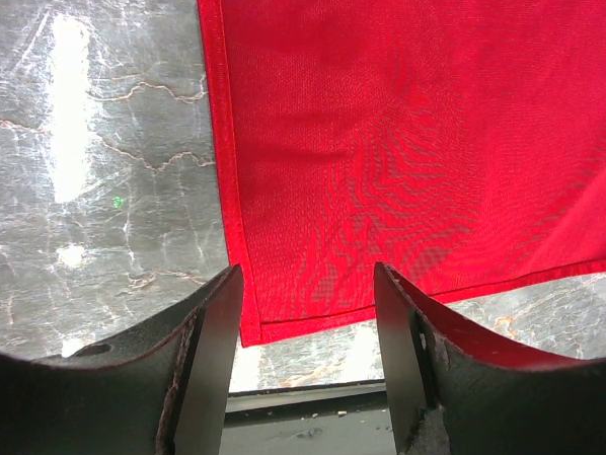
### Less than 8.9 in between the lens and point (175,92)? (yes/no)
yes

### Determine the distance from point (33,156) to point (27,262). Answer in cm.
around 4.2 cm

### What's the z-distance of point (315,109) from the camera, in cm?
around 16.2 cm

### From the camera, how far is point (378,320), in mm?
around 140 mm

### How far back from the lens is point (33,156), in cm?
around 13.8 cm

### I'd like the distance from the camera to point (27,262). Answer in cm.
around 15.1 cm

